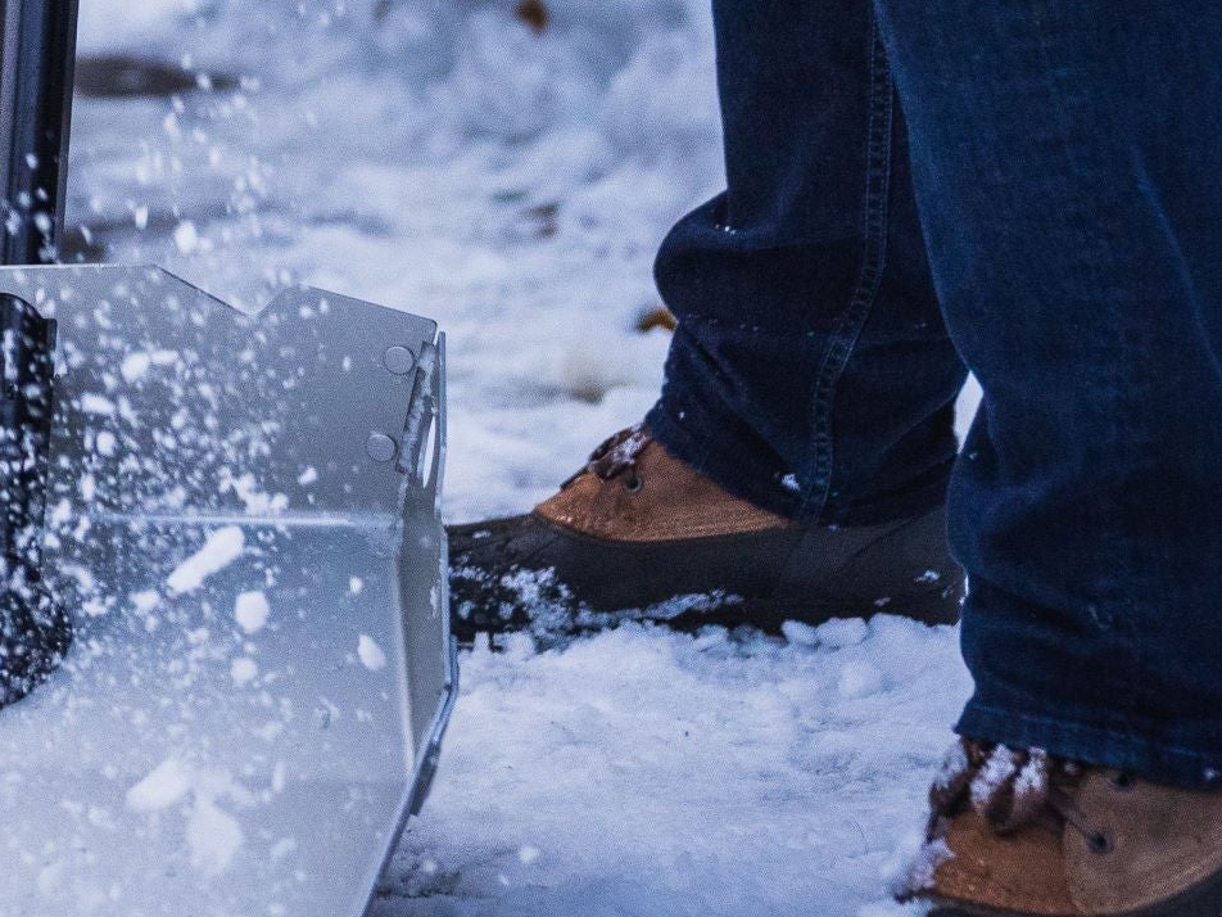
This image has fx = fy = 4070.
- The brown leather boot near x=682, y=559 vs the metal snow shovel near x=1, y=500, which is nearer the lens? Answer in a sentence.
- Checking the brown leather boot near x=682, y=559 against the metal snow shovel near x=1, y=500, the one with less depth is the metal snow shovel.
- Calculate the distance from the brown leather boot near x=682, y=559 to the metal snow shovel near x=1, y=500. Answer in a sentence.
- As the crow flies, the brown leather boot near x=682, y=559 to the metal snow shovel near x=1, y=500 is 19.8 inches.
